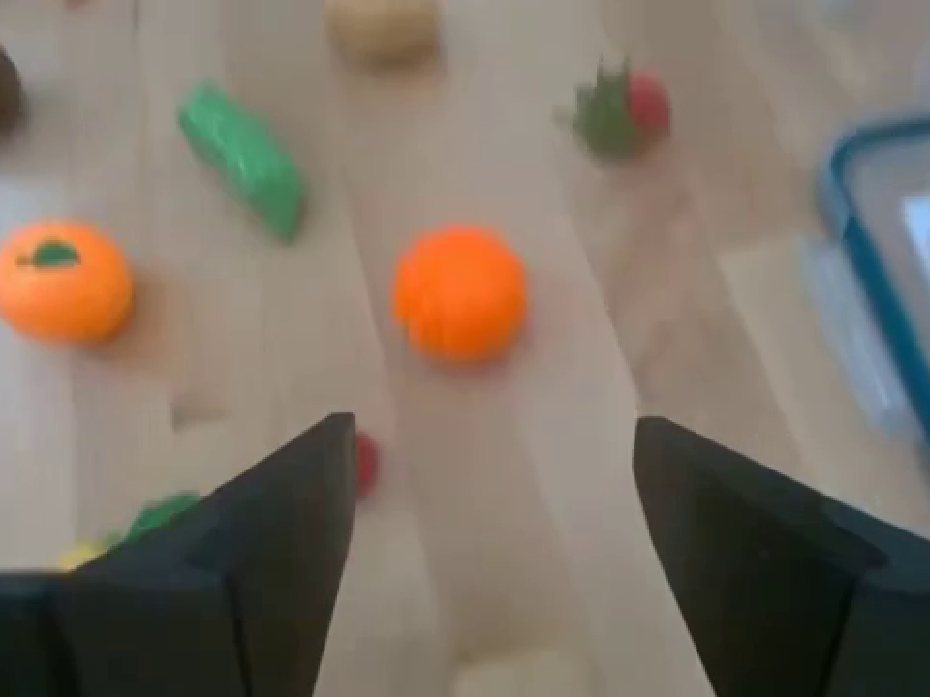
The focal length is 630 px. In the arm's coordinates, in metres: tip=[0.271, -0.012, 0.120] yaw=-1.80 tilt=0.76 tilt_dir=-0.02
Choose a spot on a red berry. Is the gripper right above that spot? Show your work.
Red berry: pixel (648, 93)
Where the gripper would land: (542, 523)
Offset right in the picture ≈ 0.053 m
Offset up in the picture ≈ 0.166 m
Picture right, in the arm's axes = (cos(yaw), sin(yaw)) = (cos(-1.80), sin(-1.80)) = (-0.227, -0.974)
Picture up, in the arm's axes = (-sin(yaw), cos(yaw)) = (0.974, -0.227)
Move = offset right × picture right + offset up × picture up = 0.053 × (-0.227, -0.974) + 0.166 × (0.974, -0.227) = (0.150, -0.089) m
Target = tip + move = (0.271, -0.012) + (0.150, -0.089) = (0.421, -0.101) m
Length of the move = √(0.150² + (-0.089)²) = 0.174 m
Lined up (within 0.02 m)? 0.174 ≥ 0.02, so no
